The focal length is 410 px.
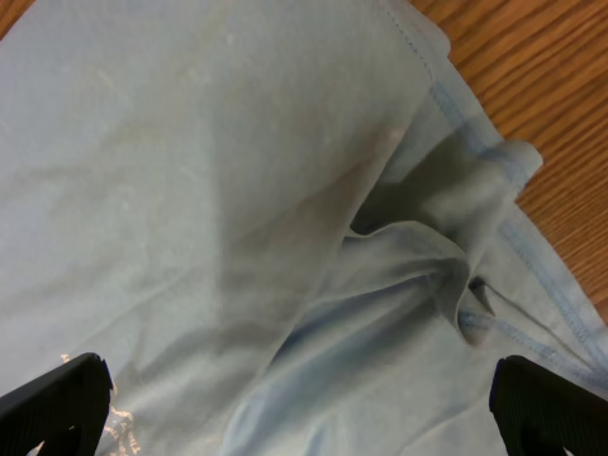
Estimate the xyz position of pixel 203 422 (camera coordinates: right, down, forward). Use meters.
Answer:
(-0.060, 0.117, 0.245)

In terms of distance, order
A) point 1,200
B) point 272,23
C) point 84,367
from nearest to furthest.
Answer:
point 84,367 → point 272,23 → point 1,200

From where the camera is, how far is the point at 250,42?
0.182 m

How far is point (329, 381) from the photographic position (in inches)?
9.34

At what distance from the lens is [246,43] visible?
18.2 centimetres

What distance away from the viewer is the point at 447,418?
242 millimetres

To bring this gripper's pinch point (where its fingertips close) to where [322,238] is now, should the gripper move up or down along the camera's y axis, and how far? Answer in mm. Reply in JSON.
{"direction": "up", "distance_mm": 29}

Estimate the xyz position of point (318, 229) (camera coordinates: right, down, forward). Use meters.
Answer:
(0.007, 0.001, 0.208)

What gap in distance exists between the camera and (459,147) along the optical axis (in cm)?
19.2

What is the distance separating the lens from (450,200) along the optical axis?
200mm

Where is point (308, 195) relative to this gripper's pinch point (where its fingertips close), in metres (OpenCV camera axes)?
(0.003, -0.050, 0.108)

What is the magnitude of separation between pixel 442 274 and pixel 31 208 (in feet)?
0.710

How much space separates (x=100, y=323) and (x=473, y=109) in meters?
0.225

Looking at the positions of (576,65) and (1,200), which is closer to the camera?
(576,65)

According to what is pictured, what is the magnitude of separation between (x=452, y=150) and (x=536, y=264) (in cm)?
7.5

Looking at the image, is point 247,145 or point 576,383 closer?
point 247,145

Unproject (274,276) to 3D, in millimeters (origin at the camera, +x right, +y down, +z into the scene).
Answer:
(-16, 26, 217)

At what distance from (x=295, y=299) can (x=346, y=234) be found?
45 millimetres

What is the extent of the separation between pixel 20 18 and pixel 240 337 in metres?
0.188

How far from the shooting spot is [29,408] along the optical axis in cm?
6.8

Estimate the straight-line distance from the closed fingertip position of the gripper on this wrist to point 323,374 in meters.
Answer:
0.150

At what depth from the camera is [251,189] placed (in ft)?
0.665

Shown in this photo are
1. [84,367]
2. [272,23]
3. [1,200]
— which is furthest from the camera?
[1,200]

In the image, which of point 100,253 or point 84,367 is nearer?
point 84,367

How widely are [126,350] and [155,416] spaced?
0.146ft

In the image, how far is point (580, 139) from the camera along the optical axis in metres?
0.189

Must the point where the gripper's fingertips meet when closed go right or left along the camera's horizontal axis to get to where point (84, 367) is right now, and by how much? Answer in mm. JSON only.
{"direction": "left", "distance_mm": 45}
